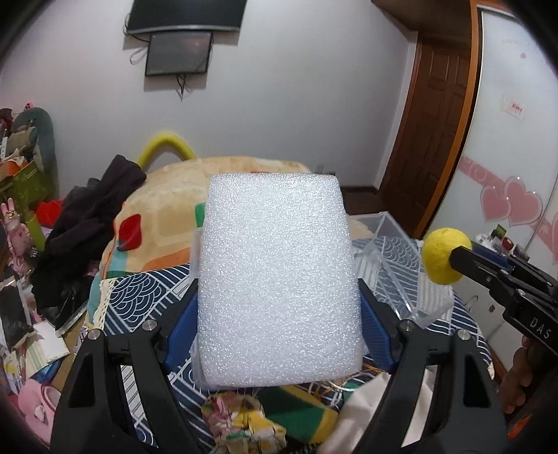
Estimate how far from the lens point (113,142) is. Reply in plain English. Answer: Looks like 1026 mm.
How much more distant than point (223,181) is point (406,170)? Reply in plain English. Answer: That's about 1759 mm.
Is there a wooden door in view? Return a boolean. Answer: true
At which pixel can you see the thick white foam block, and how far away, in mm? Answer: (279,279), 96 mm
